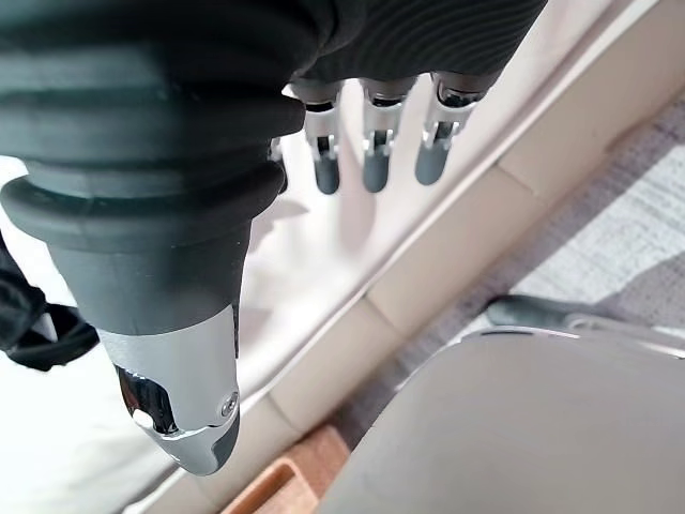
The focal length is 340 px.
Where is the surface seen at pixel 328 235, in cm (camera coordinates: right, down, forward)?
(0.2, -4.3, 37.4)

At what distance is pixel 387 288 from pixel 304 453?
27.7 centimetres

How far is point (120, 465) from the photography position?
47.4 cm

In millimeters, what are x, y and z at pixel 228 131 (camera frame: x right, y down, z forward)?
(-15, -22, 52)

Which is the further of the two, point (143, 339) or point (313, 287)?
point (313, 287)

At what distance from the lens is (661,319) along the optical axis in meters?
0.495

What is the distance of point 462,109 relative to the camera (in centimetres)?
13.6

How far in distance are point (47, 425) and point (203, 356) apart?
48.3 centimetres

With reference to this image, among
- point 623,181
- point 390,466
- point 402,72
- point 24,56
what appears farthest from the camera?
point 623,181

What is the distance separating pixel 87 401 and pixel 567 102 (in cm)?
66.0

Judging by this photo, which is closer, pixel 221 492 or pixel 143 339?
pixel 143 339

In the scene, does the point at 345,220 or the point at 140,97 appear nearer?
the point at 140,97

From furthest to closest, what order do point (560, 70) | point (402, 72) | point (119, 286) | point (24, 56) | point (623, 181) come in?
point (623, 181) → point (560, 70) → point (402, 72) → point (119, 286) → point (24, 56)

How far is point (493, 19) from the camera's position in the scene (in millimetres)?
77

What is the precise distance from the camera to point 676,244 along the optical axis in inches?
18.69

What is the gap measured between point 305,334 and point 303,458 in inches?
7.86

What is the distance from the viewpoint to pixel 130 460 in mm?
474

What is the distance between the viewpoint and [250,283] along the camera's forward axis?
37.3 centimetres

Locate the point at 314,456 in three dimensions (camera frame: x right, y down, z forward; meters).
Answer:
(-0.018, 0.273, 0.505)

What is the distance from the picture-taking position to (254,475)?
0.522 m

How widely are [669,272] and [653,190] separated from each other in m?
0.121

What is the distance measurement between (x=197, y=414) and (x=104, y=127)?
6.4 cm

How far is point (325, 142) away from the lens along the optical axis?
158 mm
